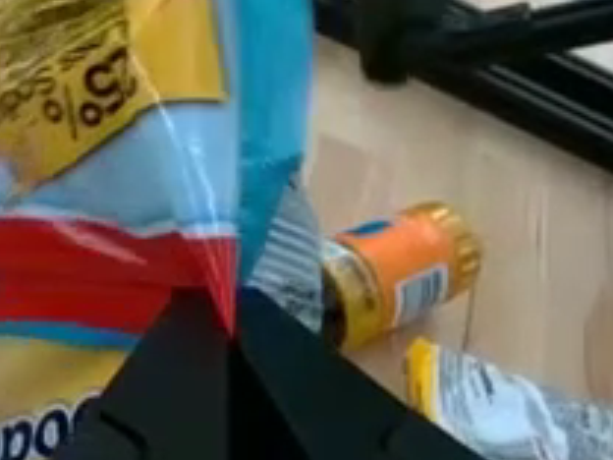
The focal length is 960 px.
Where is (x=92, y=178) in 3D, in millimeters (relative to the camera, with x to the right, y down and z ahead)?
(-25, -6, 108)

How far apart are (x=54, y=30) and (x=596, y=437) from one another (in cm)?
33.5

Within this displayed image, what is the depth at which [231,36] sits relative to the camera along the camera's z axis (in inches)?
4.46

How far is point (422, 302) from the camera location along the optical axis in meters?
0.43

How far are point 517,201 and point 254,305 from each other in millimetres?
468

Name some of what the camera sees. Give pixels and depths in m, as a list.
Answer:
- noodle packet [63,151]: 0.110 m

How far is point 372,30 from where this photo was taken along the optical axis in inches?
4.84

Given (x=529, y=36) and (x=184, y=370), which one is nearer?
(x=184, y=370)

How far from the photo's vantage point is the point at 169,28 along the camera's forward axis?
0.11 meters

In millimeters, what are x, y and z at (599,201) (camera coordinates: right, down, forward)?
(164, -18, 586)

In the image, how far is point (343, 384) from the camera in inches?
3.25

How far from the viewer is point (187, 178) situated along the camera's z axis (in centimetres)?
10.4

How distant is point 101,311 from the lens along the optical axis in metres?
0.11

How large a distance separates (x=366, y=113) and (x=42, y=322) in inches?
17.63

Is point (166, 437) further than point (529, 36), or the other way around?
point (529, 36)

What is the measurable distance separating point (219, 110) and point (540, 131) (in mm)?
512

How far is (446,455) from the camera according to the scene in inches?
2.82
